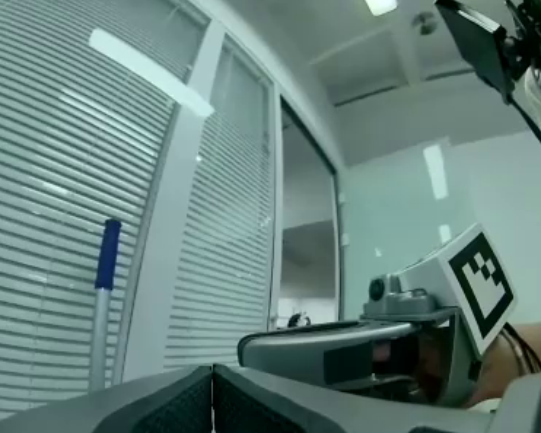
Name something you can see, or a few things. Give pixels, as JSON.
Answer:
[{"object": "pole", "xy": [102, 314]}]

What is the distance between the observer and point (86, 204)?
0.326 m

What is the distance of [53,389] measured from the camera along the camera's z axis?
173 millimetres

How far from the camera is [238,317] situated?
0.594 m

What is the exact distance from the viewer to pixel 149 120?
501 millimetres

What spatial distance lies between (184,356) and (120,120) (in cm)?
58.8

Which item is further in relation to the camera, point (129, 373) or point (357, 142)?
point (357, 142)

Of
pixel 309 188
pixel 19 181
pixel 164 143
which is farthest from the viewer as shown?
pixel 309 188

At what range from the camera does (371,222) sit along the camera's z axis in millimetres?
1645

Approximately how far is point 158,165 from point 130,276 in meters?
0.281

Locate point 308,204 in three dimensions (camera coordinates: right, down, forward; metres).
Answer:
(0.353, -0.110, 2.137)

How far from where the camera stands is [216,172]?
25.74 inches

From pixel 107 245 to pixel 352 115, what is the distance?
299.5 centimetres

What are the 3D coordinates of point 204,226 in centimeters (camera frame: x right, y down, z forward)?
(-17.0, 2.4, 56.2)

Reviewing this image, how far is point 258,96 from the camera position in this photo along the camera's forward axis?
1.061m

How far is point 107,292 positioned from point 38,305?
0.424 feet

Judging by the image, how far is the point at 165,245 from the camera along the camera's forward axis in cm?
43.9

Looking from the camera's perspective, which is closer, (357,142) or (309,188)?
(309,188)
